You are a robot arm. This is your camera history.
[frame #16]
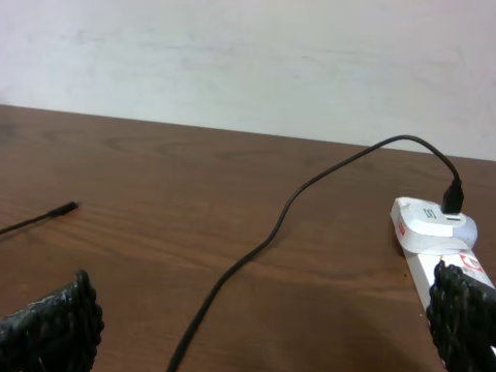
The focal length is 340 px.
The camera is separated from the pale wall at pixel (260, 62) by 554 mm.
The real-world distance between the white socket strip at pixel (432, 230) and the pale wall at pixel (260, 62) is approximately 379 mm.
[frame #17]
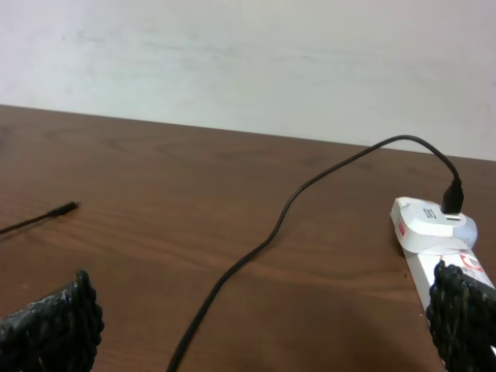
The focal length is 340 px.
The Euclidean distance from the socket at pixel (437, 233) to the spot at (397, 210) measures 60 mm.
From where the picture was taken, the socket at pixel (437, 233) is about 307 mm away.
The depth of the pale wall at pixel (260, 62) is 554 mm.
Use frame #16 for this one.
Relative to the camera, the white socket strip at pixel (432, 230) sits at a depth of 308 mm.
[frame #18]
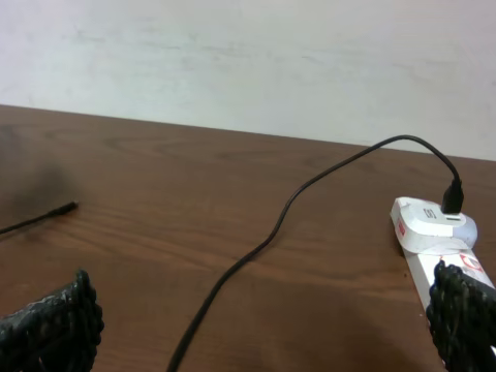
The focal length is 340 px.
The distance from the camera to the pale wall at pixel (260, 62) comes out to 554 mm.
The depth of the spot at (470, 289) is 78 mm.
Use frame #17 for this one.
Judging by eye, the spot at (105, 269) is 324 mm from the camera.
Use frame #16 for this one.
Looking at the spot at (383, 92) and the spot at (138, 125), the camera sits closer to the spot at (383, 92).
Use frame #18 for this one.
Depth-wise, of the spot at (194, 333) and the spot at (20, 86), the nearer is the spot at (194, 333).
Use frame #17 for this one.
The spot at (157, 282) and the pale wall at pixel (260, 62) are 395 mm apart.
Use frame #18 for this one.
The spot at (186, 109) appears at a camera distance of 620 mm.
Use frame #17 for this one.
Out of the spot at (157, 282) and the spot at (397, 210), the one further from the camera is the spot at (397, 210).
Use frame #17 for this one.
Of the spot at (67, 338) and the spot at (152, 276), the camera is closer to the spot at (67, 338).
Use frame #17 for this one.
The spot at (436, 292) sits 87 mm from the camera.
